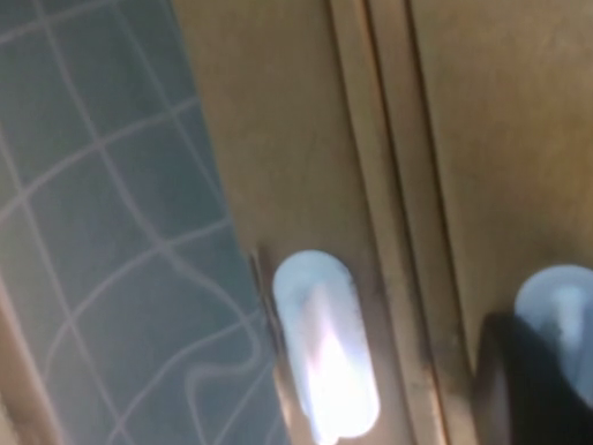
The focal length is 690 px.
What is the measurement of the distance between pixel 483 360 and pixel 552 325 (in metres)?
0.014

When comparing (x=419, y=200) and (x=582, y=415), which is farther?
(x=419, y=200)

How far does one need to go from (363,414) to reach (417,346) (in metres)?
0.017

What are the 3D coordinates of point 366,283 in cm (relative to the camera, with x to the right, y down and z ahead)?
(1.2, 1.1, 12.1)

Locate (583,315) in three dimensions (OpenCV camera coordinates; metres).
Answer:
(0.044, 0.014, 0.108)

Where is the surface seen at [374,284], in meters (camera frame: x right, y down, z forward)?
(0.014, 0.011, 0.120)

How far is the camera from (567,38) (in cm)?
10.1

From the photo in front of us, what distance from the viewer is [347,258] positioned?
0.395 ft

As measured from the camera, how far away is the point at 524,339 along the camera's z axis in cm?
10.5

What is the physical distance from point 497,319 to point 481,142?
0.099ft

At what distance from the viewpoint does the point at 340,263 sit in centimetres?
12.1

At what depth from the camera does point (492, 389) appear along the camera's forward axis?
11.0 cm

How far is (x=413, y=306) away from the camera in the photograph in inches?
4.70

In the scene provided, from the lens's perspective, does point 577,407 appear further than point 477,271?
No

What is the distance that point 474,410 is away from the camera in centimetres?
12.1

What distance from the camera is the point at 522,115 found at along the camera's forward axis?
0.344 feet

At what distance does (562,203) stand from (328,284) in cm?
4.0

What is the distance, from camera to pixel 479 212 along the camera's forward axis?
4.35 inches

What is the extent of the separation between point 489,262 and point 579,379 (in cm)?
2.3
